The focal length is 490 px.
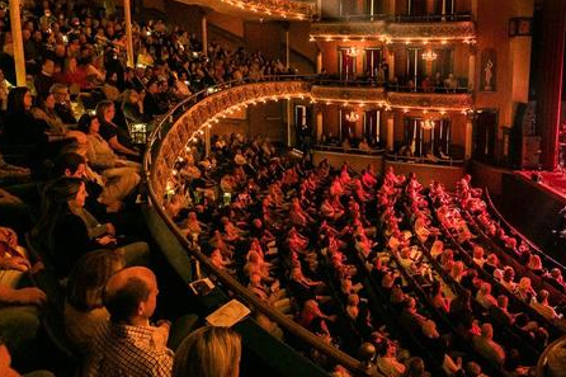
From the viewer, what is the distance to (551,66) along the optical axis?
18.4 metres

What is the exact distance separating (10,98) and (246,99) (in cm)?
1393

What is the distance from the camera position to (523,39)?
19.7 m

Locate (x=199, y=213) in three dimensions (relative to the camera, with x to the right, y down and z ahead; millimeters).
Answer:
(-1811, 551, 11017)

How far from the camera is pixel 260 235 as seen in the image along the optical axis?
36.2ft

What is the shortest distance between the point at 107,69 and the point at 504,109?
16573 millimetres

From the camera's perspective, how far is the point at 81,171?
16.2ft

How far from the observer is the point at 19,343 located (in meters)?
3.31

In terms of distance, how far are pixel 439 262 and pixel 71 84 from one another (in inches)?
347

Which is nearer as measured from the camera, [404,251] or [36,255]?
[36,255]

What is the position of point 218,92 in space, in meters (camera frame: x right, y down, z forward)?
(-2.24, -3.43, 17.40)

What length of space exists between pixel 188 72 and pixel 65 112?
9.87m

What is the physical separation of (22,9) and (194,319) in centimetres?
1251

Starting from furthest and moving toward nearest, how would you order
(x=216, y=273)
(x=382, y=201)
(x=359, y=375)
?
(x=382, y=201) → (x=216, y=273) → (x=359, y=375)

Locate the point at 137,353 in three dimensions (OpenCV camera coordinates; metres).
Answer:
(-0.71, 0.81, 2.53)

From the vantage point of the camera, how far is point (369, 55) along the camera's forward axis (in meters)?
25.3

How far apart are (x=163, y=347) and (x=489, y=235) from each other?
13286 mm

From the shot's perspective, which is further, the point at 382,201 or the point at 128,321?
the point at 382,201

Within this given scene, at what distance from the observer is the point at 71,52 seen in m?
10.5

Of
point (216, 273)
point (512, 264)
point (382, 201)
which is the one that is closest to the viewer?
point (216, 273)

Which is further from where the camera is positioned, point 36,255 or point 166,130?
point 166,130

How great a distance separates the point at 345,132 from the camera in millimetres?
26055

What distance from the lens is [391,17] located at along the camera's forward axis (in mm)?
23338
